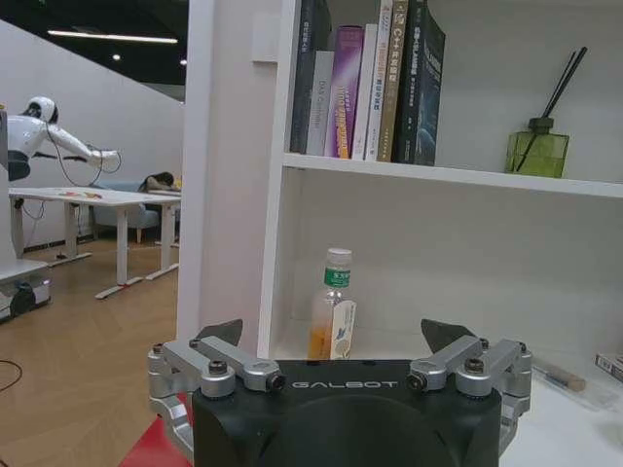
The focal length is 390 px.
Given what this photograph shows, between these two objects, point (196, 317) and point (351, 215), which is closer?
point (351, 215)

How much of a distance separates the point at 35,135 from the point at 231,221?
92.26 inches

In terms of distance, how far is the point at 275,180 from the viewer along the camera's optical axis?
0.54 meters

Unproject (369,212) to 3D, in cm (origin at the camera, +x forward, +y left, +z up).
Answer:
(77.0, -11.2, 5.3)

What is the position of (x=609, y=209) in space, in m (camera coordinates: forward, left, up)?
(0.724, -0.563, 0.056)

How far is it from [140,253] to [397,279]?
13.260ft

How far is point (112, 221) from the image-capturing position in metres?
4.73

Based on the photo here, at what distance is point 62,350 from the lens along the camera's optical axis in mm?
2031

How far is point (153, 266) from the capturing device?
381.0 centimetres

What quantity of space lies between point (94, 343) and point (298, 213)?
1.93 metres

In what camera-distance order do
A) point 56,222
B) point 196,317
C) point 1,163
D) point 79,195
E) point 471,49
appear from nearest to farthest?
1. point 471,49
2. point 196,317
3. point 1,163
4. point 79,195
5. point 56,222

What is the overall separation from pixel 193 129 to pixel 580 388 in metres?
0.84

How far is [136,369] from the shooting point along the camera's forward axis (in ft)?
6.27

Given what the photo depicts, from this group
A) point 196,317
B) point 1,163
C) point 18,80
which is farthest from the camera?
point 18,80

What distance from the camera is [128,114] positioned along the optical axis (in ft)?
16.43

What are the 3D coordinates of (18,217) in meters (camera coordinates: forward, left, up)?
(3.010, 2.340, 0.174)

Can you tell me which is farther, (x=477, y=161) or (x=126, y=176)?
(x=126, y=176)

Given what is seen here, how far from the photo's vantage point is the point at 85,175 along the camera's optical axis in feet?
13.90

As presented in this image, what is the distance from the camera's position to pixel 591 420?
0.54 metres

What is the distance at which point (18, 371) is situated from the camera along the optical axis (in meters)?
1.80

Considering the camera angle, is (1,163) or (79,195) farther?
(79,195)

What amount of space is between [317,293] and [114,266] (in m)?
3.50

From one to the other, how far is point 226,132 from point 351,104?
1.021 feet
